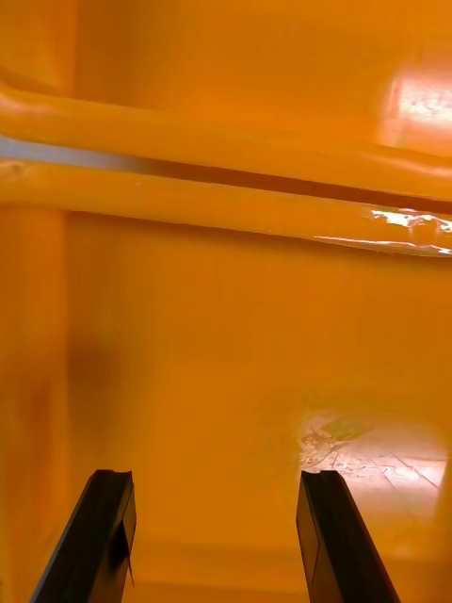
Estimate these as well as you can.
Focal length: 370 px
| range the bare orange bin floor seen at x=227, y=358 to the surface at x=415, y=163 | 13.7 centimetres |
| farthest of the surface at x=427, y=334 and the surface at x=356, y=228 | the surface at x=427, y=334 |
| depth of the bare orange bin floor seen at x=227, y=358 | 21.8 centimetres |
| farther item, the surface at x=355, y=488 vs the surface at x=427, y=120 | the surface at x=355, y=488 |
